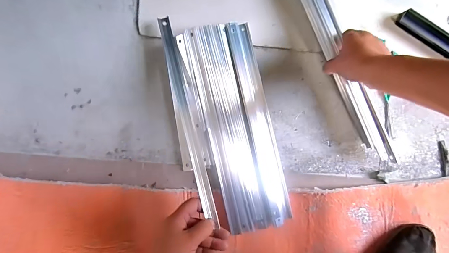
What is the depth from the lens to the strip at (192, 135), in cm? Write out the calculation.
Edge pixels: (165, 17), (215, 229)
Actual span across the view ≈ 35.3 cm
Span in pixels = √((215 − 165)² + (229 − 17)²) = 218 px
Focal length ≈ 270 px
Distance from the camera = focal length × actual span ÷ span in pixels = 270 × 35.3 ÷ 218 = 43.7 cm
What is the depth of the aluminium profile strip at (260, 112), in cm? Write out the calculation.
Edge pixels: (236, 23), (281, 221)
Actual span across the view ≈ 35.0 cm
Span in pixels = √((281 − 236)² + (221 − 23)²) = 203 px
Distance from the camera = focal length × actual span ÷ span in pixels = 270 × 35.0 ÷ 203 = 46.6 cm
